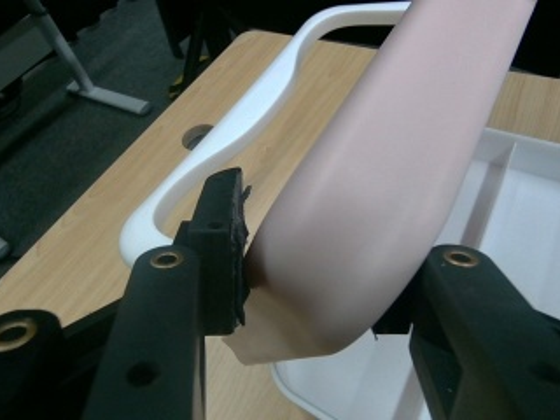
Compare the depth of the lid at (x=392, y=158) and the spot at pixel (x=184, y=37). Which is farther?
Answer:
spot at pixel (x=184, y=37)
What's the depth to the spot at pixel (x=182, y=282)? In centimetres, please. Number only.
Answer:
7.1
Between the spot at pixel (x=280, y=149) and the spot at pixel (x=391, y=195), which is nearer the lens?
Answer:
spot at pixel (x=391, y=195)
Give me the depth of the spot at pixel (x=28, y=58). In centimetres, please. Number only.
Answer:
153.1
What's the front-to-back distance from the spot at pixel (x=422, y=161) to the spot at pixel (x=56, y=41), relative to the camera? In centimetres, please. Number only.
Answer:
149.1
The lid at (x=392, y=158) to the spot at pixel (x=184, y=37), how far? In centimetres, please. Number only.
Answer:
185.2
